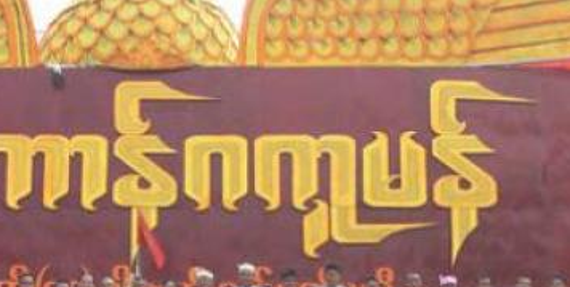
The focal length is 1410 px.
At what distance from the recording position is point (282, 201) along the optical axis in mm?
14792

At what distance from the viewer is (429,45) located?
15.2 m

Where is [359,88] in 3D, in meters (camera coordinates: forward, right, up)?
(15.13, 0.78, 0.57)

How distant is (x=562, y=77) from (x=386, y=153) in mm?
2039

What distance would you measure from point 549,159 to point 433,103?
134cm

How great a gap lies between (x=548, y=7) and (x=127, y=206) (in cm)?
484

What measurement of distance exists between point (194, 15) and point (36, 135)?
214cm

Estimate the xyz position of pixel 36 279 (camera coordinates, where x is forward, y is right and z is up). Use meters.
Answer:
(14.45, -2.57, -1.41)

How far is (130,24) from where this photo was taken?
1500 centimetres

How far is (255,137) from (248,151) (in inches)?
6.7

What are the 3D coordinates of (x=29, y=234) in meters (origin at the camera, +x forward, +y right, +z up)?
(14.55, -2.65, -0.95)

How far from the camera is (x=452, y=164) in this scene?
15.0 meters

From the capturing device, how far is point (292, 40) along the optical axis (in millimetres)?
15305

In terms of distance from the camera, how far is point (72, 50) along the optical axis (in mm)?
15105

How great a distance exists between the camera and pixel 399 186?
1489 centimetres

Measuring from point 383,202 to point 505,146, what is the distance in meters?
1.42

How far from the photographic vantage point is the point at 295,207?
1479 centimetres

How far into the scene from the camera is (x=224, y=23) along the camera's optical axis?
1552 cm
